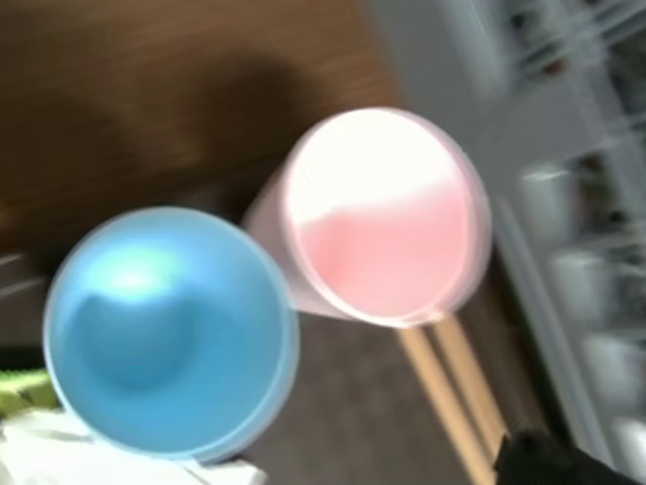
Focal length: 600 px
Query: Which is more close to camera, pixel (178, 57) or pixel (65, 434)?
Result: pixel (65, 434)
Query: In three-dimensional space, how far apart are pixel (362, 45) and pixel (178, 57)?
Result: ~0.101 m
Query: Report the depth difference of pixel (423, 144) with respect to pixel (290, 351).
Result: ~0.036 m
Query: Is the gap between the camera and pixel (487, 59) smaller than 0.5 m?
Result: yes
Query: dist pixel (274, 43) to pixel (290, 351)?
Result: ~0.178 m
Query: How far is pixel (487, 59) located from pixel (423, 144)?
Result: ~0.078 m
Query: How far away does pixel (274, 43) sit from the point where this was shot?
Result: ~0.304 m
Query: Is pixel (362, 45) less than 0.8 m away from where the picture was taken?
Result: yes
